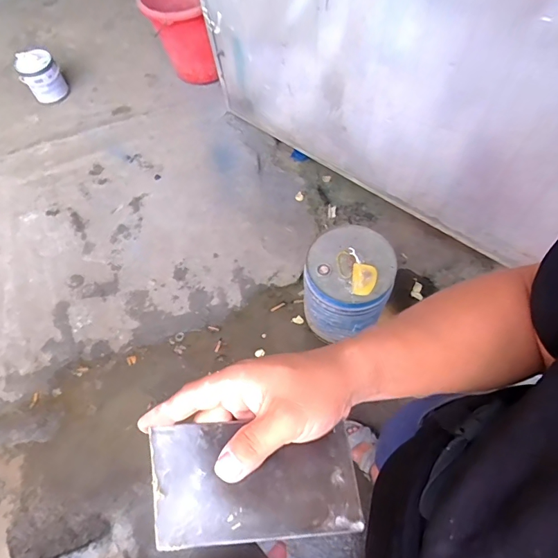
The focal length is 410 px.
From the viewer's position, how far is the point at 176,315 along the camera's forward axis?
60.00 inches

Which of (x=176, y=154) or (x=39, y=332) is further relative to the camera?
(x=176, y=154)

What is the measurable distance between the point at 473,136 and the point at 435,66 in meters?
0.22

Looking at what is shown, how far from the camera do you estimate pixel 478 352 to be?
33.0 centimetres

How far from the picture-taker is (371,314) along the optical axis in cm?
124.5

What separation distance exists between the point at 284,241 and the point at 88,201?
2.664 ft

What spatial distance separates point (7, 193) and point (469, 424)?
1929mm

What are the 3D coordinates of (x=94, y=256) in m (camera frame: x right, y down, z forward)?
(-0.711, -0.087, 1.576)

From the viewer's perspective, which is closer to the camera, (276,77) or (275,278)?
(276,77)

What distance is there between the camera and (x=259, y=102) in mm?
1572

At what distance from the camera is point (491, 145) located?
3.586 feet

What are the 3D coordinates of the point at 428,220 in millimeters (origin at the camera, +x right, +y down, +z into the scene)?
(536, -209, 1464)

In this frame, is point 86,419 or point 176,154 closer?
point 86,419

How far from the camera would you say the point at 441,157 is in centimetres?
123.0

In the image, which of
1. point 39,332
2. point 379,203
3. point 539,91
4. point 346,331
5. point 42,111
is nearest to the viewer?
point 539,91

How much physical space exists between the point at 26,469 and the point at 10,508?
11.4 cm

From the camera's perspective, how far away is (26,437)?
136.1cm

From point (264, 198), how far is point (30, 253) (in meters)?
0.95

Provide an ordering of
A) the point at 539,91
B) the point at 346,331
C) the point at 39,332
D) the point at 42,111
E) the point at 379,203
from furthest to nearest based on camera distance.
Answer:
the point at 42,111 > the point at 379,203 > the point at 39,332 > the point at 346,331 > the point at 539,91

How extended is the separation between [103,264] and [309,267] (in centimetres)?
84.7

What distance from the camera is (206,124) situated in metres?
1.86

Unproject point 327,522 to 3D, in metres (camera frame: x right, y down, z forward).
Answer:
(0.030, 0.153, 0.257)

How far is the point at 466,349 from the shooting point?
328 mm
